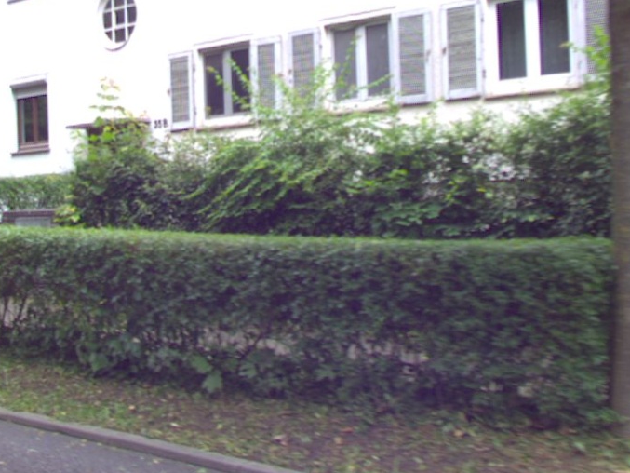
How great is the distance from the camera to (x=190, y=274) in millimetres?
6190

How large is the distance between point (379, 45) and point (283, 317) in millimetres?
6944

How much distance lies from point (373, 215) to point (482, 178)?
3.57ft

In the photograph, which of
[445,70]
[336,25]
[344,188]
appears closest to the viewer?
[344,188]

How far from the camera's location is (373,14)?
12.6m

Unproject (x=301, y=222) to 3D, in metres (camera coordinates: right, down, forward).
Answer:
(-0.15, -0.15, 9.52)

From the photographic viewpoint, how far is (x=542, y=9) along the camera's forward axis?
11577 millimetres

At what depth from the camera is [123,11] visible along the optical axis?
1540 cm

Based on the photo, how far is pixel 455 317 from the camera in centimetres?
587

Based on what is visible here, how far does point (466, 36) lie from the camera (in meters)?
11.8

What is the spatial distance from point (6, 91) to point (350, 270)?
43.8ft

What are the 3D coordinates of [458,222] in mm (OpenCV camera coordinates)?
(1290, -137, 8777)

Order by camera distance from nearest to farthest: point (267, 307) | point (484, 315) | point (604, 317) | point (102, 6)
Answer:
point (604, 317) → point (484, 315) → point (267, 307) → point (102, 6)

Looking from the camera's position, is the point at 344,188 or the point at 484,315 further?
the point at 344,188

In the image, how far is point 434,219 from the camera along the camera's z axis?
881 cm

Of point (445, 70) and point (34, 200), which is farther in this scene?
point (34, 200)

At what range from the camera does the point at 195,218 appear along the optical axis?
34.3 ft

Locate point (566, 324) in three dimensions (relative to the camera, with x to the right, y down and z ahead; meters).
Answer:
(1.24, 0.42, 4.90)

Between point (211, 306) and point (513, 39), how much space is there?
7.05 meters

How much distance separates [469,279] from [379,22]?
810 cm

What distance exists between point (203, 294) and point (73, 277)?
4.10 ft

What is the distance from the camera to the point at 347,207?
30.3ft

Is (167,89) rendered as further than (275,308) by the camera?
Yes
